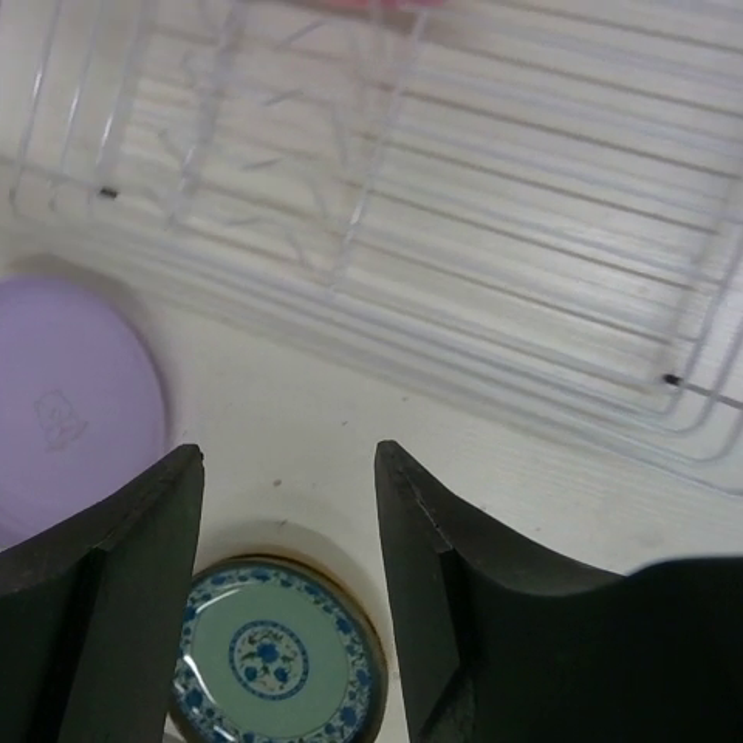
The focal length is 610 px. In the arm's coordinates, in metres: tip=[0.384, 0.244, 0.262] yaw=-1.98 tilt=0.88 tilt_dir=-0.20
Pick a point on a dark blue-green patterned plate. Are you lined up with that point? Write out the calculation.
Dark blue-green patterned plate: pixel (280, 661)
Where the gripper would land if lowered vertically: (398, 400)
Error right in the picture ≈ -0.077 m
Error up in the picture ≈ -0.166 m
Picture right, in the arm's axes = (cos(yaw), sin(yaw)) = (cos(-1.98), sin(-1.98)) = (-0.398, -0.917)
Picture up, in the arm's axes = (-sin(yaw), cos(yaw)) = (0.917, -0.398)
Move = error right * picture right + error up * picture up = -0.077 * (-0.398, -0.917) + (-0.166) * (0.917, -0.398) = (-0.122, 0.137) m
Target = tip + move = (0.384, 0.244) + (-0.122, 0.137) = (0.262, 0.381) m
Distance to move = sqrt((-0.122)^2 + 0.137^2) = 0.183 m
Lined up (within 0.02 m)? 0.183 >= 0.02, so no
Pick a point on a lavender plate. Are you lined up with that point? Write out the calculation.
Lavender plate: pixel (44, 406)
Where the gripper would land if lowered vertically: (398, 400)
Error right in the picture ≈ -0.251 m
Error up in the picture ≈ -0.004 m
Picture right, in the arm's axes = (cos(yaw), sin(yaw)) = (cos(-1.98), sin(-1.98)) = (-0.398, -0.917)
Picture up, in the arm's axes = (-sin(yaw), cos(yaw)) = (0.917, -0.398)
Move = error right * picture right + error up * picture up = -0.251 * (-0.398, -0.917) + (-0.004) * (0.917, -0.398) = (0.096, 0.232) m
Target = tip + move = (0.384, 0.244) + (0.096, 0.232) = (0.480, 0.476) m
Distance to move = sqrt(0.096^2 + 0.232^2) = 0.251 m
Lined up (within 0.02 m)? 0.251 >= 0.02, so no
